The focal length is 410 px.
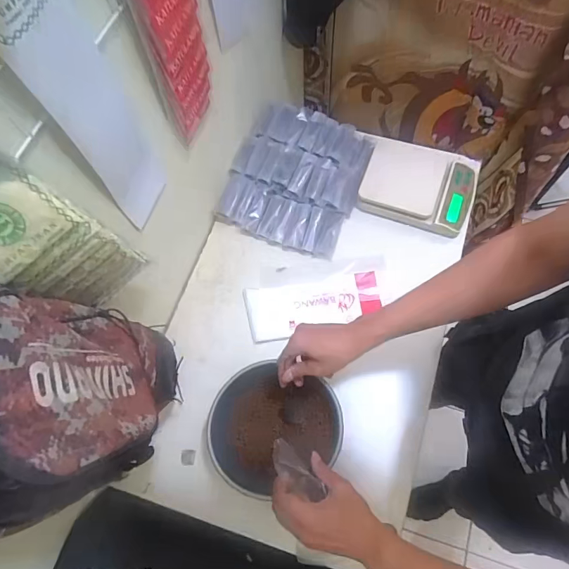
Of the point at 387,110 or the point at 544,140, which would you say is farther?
the point at 387,110

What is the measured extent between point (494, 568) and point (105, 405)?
123.6 centimetres

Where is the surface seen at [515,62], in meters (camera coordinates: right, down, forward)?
(0.514, -0.491, 0.896)

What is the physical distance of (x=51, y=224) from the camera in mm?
387

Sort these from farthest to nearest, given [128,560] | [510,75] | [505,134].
[505,134]
[510,75]
[128,560]

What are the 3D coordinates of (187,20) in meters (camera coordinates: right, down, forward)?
(-0.122, -0.337, 0.550)

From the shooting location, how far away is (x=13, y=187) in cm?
36.2

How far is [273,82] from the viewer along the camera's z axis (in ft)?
3.825

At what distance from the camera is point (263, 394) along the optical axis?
0.682 metres

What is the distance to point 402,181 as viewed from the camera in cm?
82.9

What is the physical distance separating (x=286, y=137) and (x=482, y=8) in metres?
0.508

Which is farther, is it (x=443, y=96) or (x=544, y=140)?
(x=443, y=96)

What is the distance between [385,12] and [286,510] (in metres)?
1.199

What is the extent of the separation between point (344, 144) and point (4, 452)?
0.778m

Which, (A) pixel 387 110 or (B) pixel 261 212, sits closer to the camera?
(B) pixel 261 212

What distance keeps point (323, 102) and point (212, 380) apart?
0.919 metres

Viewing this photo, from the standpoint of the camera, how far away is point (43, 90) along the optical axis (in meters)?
0.527

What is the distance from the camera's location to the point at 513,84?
0.936 metres

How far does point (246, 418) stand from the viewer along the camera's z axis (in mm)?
667

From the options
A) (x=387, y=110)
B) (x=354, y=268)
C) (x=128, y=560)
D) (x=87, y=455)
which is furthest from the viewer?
(x=387, y=110)

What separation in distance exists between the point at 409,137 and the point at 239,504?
1.099m

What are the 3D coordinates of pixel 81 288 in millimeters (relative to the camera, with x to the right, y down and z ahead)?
(-223, 5, 476)

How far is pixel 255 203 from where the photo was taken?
0.850 metres
